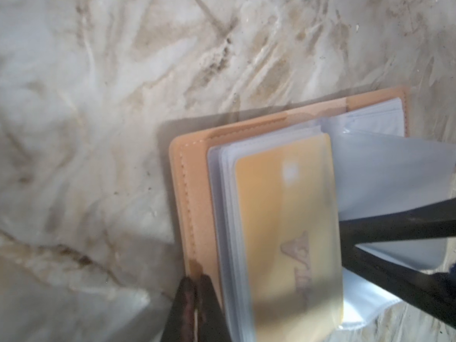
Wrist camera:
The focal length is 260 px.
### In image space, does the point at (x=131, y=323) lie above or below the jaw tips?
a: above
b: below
b: below

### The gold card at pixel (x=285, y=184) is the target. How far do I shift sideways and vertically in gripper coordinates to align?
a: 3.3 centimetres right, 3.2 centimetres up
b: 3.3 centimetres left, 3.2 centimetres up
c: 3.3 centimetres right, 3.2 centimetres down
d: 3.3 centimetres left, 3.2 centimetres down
a: 3.3 centimetres right, 3.2 centimetres up

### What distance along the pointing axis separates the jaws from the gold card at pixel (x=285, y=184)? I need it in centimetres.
1.7 centimetres

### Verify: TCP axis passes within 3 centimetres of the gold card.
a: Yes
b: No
b: No

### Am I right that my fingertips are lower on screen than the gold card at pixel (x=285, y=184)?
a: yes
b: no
a: yes

